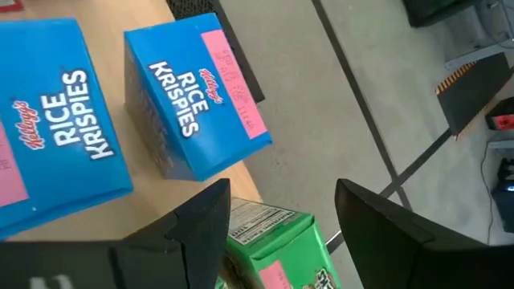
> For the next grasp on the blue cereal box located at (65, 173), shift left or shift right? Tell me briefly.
Hmm, left.
